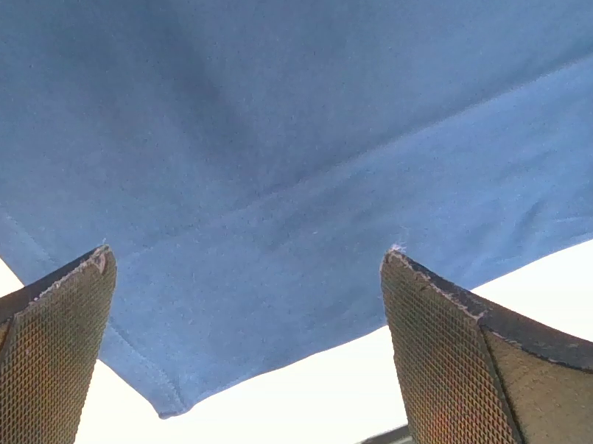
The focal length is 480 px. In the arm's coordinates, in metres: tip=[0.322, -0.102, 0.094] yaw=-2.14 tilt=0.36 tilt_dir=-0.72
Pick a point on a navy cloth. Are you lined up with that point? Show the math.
Navy cloth: at (250, 102)
Spot straight below the gripper: (237, 148)
Error right in the picture ≈ 0.006 m
Error up in the picture ≈ 0.023 m
Picture right, in the arm's axes = (cos(yaw), sin(yaw)) = (cos(-2.14), sin(-2.14)) = (-0.539, -0.842)
Picture up, in the arm's axes = (-sin(yaw), cos(yaw)) = (0.842, -0.539)
Move = error right × picture right + error up × picture up = 0.006 × (-0.539, -0.842) + 0.023 × (0.842, -0.539) = (0.016, -0.017) m
New position = tip + move = (0.322, -0.102) + (0.016, -0.017) = (0.338, -0.119) m
Length of the move = √(0.016² + (-0.017)²) = 0.023 m
Lined up (within 0.02 m)? 0.023 ≥ 0.02, so no
